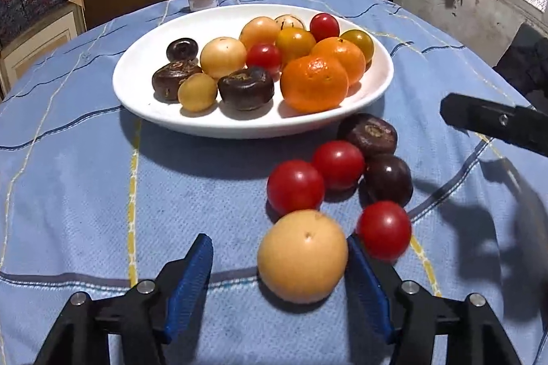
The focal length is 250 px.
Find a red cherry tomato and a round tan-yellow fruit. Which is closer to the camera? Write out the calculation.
Red cherry tomato: pixel (295, 185), depth ≈ 11.7 cm
Round tan-yellow fruit: pixel (302, 257), depth ≈ 8.8 cm
Comparison: 8.8 < 11.7
Answer: round tan-yellow fruit
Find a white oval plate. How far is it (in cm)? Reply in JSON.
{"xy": [143, 58], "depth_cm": 20.4}
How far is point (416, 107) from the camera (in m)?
0.20
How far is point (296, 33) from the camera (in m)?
0.19
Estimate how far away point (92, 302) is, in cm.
6.0
